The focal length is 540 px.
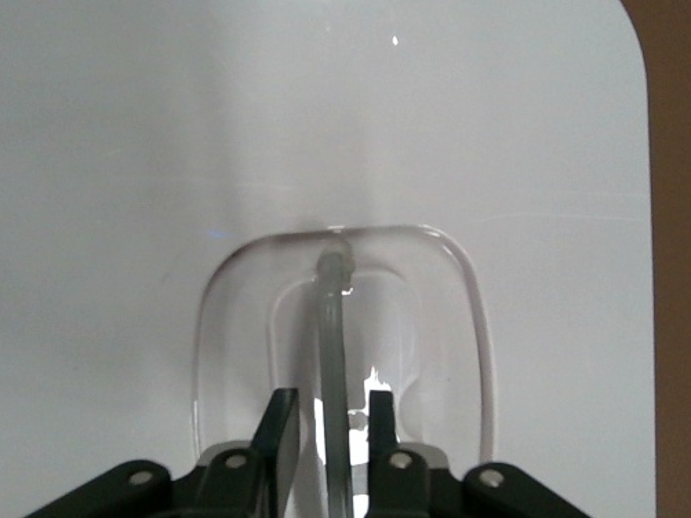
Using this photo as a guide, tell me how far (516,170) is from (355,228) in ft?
0.192

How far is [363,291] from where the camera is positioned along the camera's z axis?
0.173 metres

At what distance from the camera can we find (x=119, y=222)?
0.156 m

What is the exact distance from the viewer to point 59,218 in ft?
0.502

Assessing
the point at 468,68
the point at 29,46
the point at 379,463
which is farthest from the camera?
the point at 468,68

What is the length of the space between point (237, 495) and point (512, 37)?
155 mm

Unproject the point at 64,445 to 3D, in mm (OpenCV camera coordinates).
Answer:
(-82, 54, 160)

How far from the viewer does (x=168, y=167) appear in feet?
0.514

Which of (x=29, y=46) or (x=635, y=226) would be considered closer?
(x=29, y=46)

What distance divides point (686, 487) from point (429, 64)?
383mm

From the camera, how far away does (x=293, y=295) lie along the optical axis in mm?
169

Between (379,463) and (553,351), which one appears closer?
(379,463)

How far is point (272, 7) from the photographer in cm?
15.6

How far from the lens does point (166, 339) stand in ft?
0.531

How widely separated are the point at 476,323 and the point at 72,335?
4.93 inches

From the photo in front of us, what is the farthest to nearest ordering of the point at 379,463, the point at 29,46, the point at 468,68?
1. the point at 468,68
2. the point at 29,46
3. the point at 379,463

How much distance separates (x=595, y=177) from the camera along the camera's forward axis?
0.597 ft

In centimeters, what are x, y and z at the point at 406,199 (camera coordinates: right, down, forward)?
(2.0, -1.9, 17.1)

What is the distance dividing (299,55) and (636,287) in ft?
0.467

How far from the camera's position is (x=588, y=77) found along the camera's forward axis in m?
0.177

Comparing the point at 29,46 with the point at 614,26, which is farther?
the point at 614,26

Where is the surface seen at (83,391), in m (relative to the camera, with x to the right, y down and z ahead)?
(-0.076, 0.039, 0.159)

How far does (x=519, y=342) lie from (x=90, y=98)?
0.508 ft
